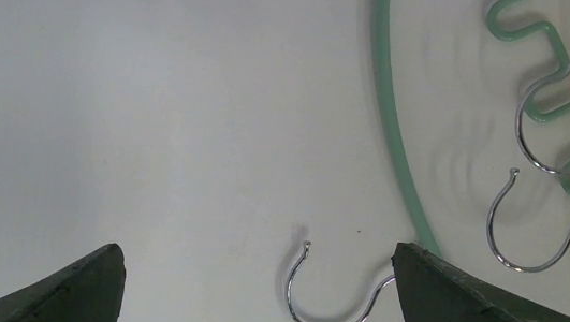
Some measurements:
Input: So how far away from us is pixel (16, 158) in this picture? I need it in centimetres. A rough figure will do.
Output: Approx. 24 cm
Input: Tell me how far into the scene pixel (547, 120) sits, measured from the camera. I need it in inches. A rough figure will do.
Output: Approx. 10 in
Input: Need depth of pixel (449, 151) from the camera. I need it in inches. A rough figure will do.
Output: Approx. 10 in
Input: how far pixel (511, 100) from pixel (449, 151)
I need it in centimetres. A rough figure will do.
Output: Approx. 4 cm
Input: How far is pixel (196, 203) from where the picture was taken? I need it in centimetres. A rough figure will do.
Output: Approx. 25 cm
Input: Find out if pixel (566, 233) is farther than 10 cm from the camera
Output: Yes
